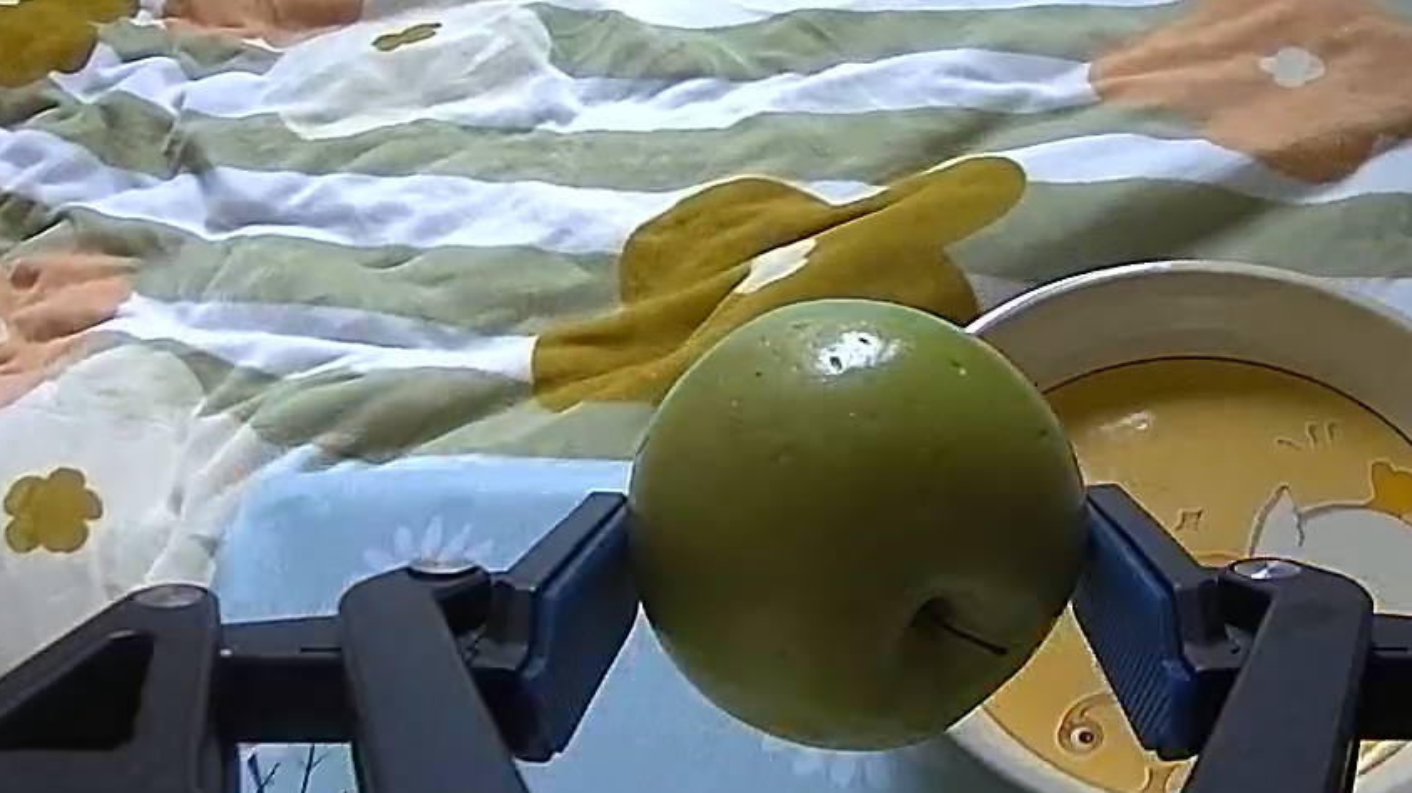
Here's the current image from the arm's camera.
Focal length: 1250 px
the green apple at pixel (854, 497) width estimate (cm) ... 5
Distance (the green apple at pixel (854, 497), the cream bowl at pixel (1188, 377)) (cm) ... 30
